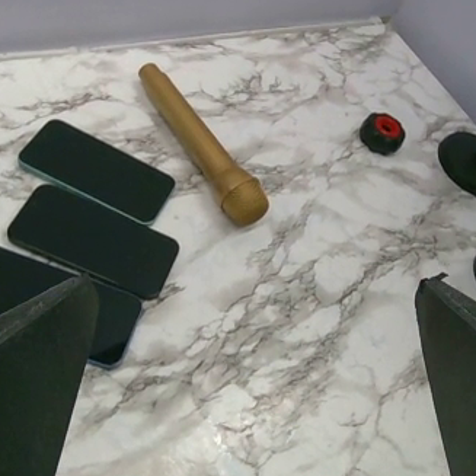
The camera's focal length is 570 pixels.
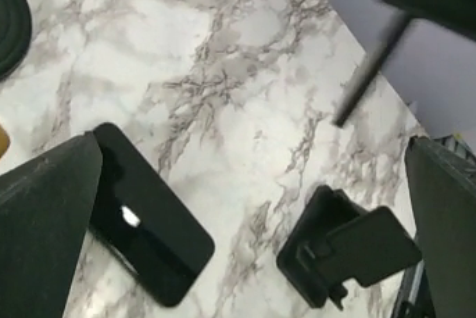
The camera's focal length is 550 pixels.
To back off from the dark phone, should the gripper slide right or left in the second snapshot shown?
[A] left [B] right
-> B
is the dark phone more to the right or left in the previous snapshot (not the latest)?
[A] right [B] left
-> B
